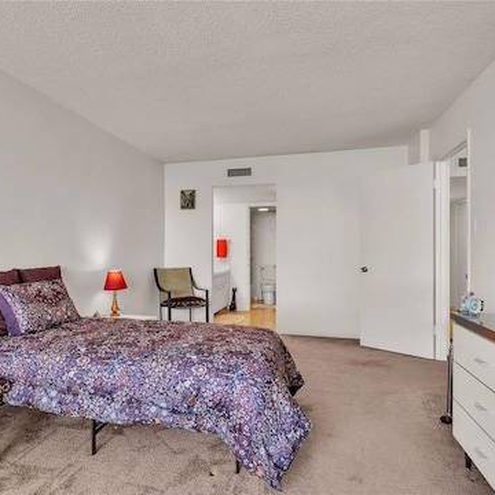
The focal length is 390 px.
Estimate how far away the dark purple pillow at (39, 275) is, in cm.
316.5
